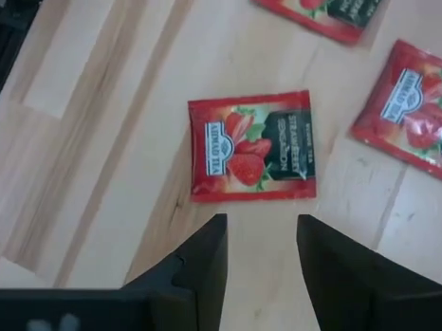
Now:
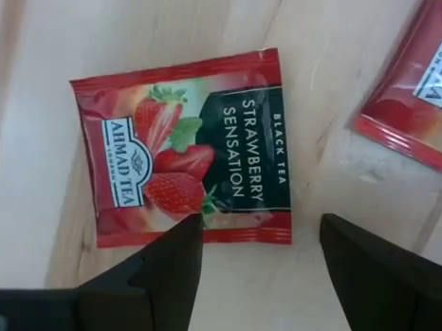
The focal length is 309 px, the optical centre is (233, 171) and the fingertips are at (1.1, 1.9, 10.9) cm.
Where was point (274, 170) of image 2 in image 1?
[306, 154]
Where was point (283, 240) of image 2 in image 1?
[310, 196]
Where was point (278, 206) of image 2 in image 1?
[307, 175]
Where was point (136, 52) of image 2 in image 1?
[227, 89]
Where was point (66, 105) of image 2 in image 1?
[181, 114]
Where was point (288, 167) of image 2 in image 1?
[314, 153]
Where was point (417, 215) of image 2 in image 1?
[388, 185]
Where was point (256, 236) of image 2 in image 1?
[294, 195]
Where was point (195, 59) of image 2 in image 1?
[262, 93]
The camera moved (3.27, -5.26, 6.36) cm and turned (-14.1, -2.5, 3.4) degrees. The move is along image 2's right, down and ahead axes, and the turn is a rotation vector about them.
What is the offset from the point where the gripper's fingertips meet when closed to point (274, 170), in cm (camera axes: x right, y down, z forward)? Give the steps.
Same point in image 1: (306, 154)
Lens distortion: small
Without the rotation = (306, 154) rotated by (14.1, 2.5, -3.4) degrees = (321, 69)
Disparity in y = 69 - 170 = -101 px
Pixels from centre = 69 - 171 = -102 px
Depth = (focal length · move down - pixels from centre · move ahead) / disparity = (309 · (-5.26) - (-102) · 6.36) / (-101) = (-1625.34 - (-648.72)) / (-101) = -976.62 / (-101) = 9.7 cm
Right of the camera = (x - centre x) · depth / focal length = (274 - 233) · 9.7 / 309 = 1.3 cm
Down from the camera = (y - centre y) · depth / focal length = (170 - 171) · 9.7 / 309 = 0.0 cm
From the fingertips = (right, down, depth) - fingertips = (1.3, 0.0, 9.7) - (1.1, 1.9, 10.9) = (0.2, -1.9, -1.2) cm
If I closed now, would that point be between the fingertips? no
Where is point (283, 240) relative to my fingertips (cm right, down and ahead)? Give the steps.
Same point in image 1: (310, 196)
Lens distortion: small
Without the rotation = (310, 196) rotated by (14.1, 2.5, -3.4) degrees = (325, 114)
Disparity in y = 114 - 240 = -126 px
Pixels from centre = 114 - 171 = -57 px
Depth = (focal length · move down - pixels from centre · move ahead) / disparity = (309 · (-5.26) - (-57) · 6.36) / (-126) = (-1625.34 - (-362.52)) / (-126) = -1262.82 / (-126) = 10.0 cm
Right of the camera = (x - centre x) · depth / focal length = (283 - 233) · 10.0 / 309 = 1.6 cm
Down from the camera = (y - centre y) · depth / focal length = (240 - 171) · 10.0 / 309 = 2.2 cm
From the fingertips = (right, down, depth) - fingertips = (1.6, 2.2, 10.0) - (1.1, 1.9, 10.9) = (0.5, 0.3, -0.9) cm
If I closed now, would that point be between the fingertips? yes
